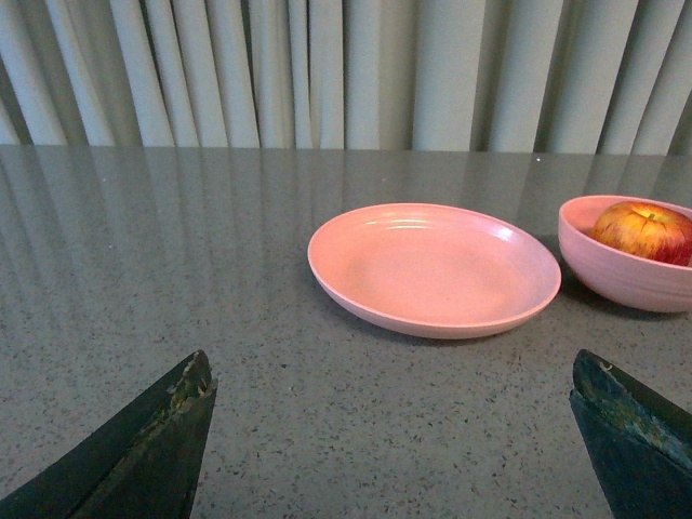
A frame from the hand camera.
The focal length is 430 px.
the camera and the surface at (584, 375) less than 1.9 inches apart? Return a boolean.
false
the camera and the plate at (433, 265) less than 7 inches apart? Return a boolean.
false
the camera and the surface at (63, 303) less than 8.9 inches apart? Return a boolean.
false
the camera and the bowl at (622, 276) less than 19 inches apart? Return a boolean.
true
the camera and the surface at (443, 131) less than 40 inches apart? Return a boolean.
true
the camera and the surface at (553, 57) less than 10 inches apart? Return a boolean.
false
